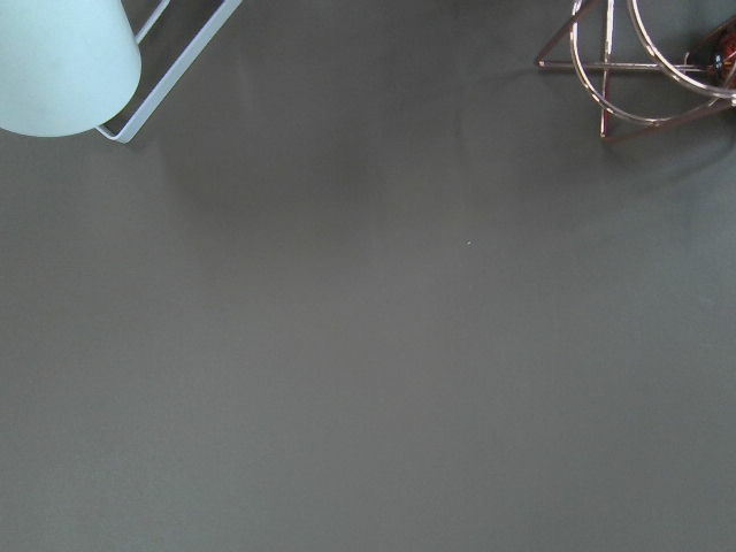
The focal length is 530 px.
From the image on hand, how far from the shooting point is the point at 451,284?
0.328 m

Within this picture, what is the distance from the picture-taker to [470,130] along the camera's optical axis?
31.9 cm

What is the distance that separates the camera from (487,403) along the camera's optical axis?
1.102 ft

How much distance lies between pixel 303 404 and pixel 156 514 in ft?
0.392

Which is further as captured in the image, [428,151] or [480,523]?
[480,523]

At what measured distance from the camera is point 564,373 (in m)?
0.335

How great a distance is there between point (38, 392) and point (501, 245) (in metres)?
0.302

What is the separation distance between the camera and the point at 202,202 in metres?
0.322

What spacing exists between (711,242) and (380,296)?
20.6cm

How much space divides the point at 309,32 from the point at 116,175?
14.3cm

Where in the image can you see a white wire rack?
(173, 69)

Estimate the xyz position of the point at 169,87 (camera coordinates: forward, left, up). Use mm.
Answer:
(313, 116, 112)

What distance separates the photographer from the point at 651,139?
0.320m

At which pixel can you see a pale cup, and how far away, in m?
[58, 58], 0.206 m

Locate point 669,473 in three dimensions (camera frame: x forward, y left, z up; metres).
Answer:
(0.342, -0.193, -0.125)

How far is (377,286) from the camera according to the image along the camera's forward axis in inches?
12.91

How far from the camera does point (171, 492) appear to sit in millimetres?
341

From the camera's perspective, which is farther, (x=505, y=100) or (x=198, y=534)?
(x=198, y=534)
